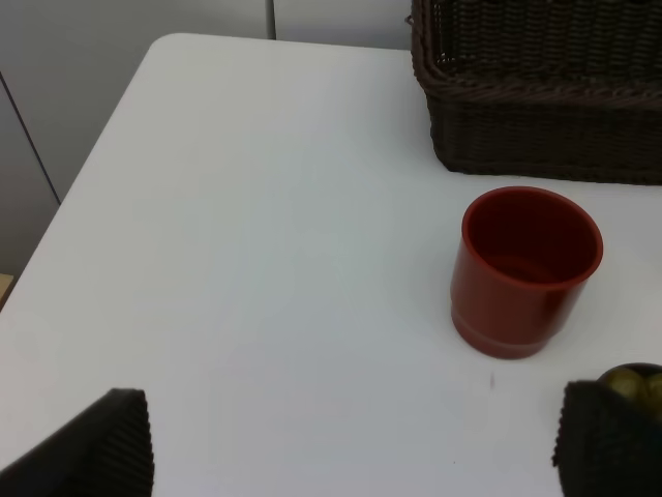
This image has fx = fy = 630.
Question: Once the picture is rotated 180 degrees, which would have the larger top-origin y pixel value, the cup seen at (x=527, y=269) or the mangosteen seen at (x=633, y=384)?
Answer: the cup

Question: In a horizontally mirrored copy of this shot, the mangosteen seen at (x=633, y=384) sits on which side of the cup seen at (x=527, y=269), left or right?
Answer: left

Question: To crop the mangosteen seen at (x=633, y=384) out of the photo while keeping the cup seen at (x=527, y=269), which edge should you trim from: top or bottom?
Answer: bottom

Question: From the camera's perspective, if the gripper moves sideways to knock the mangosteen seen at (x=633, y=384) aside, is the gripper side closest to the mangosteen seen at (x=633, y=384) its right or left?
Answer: right

